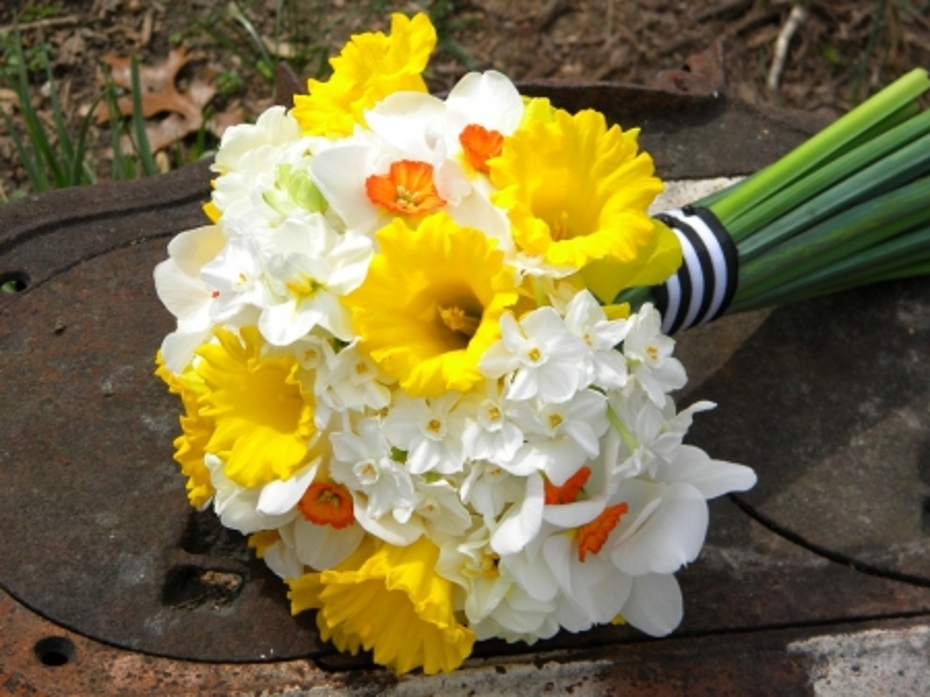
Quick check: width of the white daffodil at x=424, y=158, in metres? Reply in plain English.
Probably around 0.065 m.
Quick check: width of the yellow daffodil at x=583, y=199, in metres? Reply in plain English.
Probably around 0.065 m.
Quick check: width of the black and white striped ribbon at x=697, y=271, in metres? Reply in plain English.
Probably around 0.020 m.
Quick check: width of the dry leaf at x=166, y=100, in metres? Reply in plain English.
Probably around 0.050 m.
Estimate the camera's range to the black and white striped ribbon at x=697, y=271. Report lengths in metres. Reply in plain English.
It's 0.702 m away.
